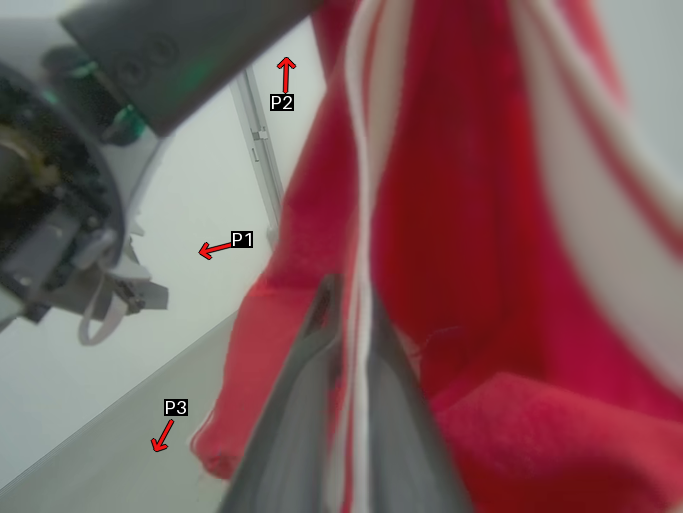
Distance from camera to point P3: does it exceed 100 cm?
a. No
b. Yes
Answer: a
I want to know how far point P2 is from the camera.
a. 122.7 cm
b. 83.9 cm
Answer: b
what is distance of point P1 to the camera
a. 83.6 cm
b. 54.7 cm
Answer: a
